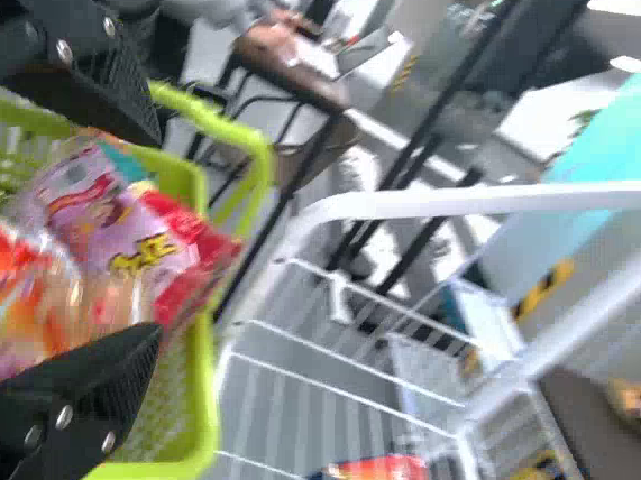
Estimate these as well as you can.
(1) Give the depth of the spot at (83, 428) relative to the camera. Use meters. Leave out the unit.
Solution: 0.12
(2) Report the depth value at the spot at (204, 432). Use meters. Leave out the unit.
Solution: 0.29
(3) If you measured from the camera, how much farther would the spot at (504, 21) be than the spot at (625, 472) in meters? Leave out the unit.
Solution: 0.68
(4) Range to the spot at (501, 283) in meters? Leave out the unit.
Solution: 2.05
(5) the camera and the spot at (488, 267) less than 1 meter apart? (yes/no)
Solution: no
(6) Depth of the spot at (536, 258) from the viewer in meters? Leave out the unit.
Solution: 1.93
